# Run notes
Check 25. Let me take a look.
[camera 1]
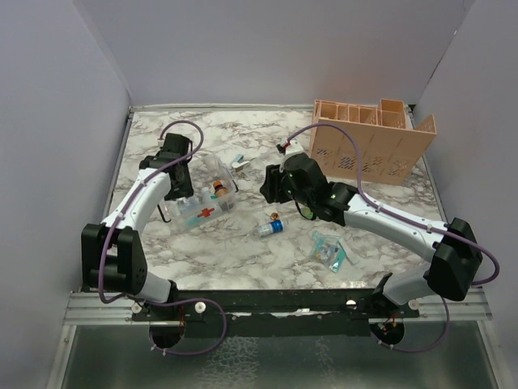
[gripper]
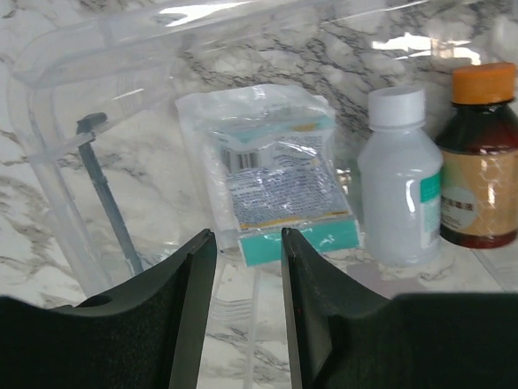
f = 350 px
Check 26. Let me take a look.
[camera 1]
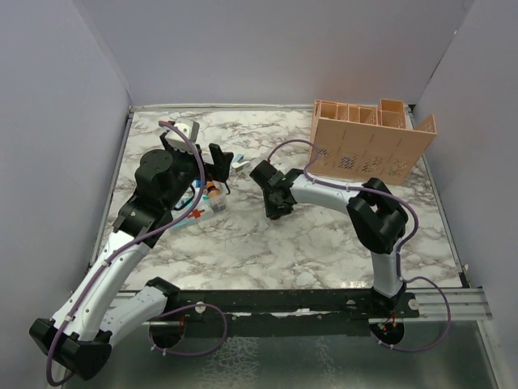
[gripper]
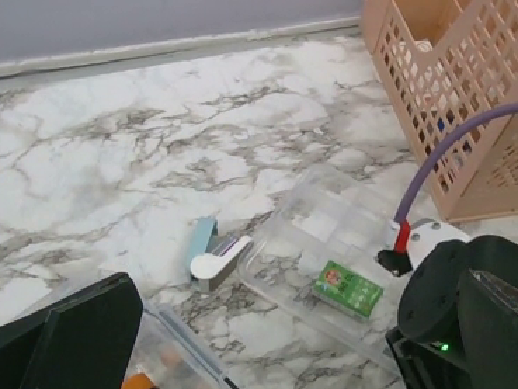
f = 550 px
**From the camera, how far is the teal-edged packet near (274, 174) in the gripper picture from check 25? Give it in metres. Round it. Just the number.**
0.20

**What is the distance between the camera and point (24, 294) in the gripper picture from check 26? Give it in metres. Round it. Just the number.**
0.49

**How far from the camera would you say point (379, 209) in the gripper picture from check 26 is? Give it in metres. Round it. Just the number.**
0.56

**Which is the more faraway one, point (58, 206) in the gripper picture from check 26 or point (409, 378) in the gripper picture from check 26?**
point (58, 206) in the gripper picture from check 26

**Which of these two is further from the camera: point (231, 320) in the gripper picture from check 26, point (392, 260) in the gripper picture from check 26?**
point (231, 320) in the gripper picture from check 26

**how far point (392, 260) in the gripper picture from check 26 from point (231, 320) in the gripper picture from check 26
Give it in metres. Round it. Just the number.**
0.17

